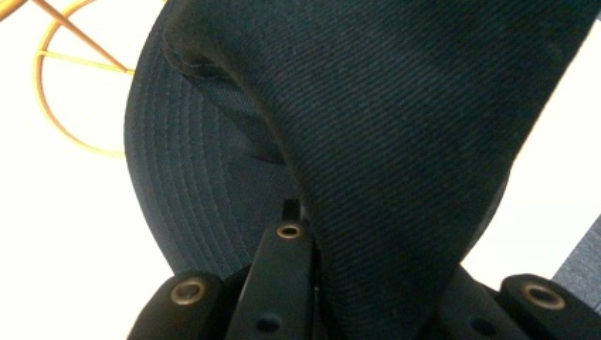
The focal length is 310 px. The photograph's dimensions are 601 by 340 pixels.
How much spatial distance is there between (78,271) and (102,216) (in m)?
0.051

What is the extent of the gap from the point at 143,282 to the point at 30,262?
0.326ft

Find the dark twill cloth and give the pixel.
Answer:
(396, 128)

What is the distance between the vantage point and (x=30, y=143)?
0.274 metres

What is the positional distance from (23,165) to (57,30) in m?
0.128

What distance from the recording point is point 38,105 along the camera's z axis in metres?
0.274

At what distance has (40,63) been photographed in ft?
0.919

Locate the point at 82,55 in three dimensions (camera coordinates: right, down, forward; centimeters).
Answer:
(-20.1, -10.5, 28.3)

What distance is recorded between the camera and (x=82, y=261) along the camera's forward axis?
26.7 cm

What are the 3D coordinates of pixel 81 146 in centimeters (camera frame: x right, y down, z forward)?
(-19.5, -2.1, 27.3)

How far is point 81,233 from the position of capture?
26.9 centimetres

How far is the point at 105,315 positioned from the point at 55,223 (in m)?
0.092

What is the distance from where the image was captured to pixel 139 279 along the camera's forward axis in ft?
0.879

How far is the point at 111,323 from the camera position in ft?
0.866

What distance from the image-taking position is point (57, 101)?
278 mm

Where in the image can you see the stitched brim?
[184, 191]
